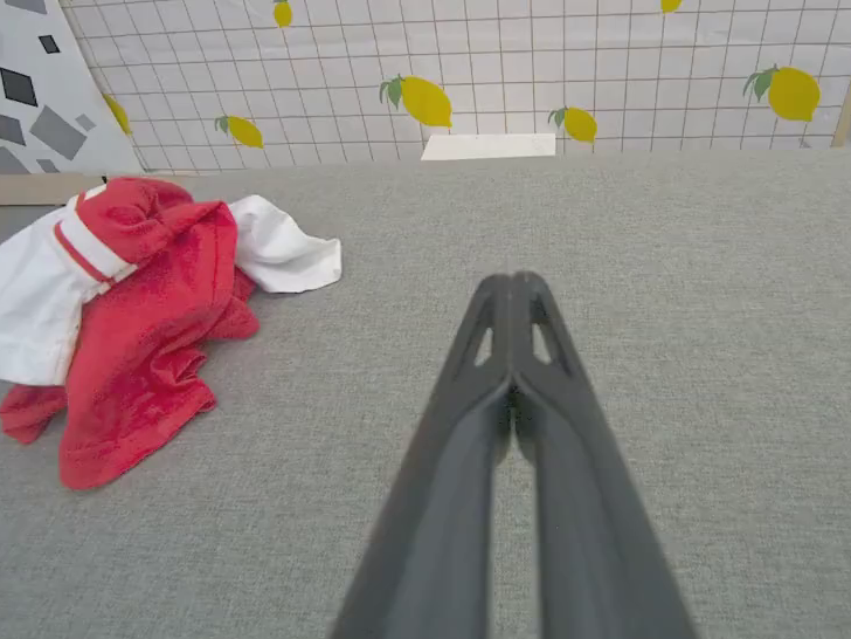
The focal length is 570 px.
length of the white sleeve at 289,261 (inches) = 2
